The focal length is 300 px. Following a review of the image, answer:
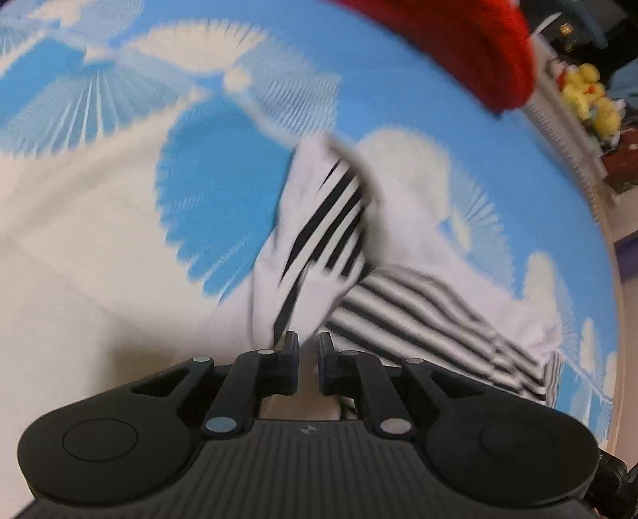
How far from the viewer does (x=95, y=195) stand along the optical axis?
15.3cm

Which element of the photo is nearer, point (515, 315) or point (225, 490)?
point (225, 490)

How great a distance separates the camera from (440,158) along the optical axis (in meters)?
0.32

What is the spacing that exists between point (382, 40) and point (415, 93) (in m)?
0.14

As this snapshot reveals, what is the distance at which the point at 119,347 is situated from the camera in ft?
0.45

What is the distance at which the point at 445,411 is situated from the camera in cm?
6.2

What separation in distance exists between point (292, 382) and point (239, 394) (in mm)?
31

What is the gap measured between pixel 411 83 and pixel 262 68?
0.776ft

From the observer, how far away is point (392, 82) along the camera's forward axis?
0.34 meters

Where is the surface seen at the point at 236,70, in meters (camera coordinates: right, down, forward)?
(-0.073, -0.188, 0.234)

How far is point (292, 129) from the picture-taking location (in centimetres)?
23.6

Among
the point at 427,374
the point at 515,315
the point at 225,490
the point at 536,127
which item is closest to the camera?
the point at 225,490

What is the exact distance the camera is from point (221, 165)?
0.648 ft

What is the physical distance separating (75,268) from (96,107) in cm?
13.6

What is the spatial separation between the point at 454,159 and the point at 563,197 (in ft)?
1.69

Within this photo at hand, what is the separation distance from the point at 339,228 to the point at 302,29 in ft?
1.00

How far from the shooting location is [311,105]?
0.837ft

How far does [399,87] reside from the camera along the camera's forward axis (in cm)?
33.9

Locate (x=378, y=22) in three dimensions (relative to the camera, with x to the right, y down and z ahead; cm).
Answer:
(12.2, -44.8, 40.0)

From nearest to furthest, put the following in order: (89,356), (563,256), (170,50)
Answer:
(89,356) < (170,50) < (563,256)

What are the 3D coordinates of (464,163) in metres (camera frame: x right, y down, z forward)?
(0.203, -0.138, 0.343)

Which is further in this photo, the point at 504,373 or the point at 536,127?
the point at 536,127
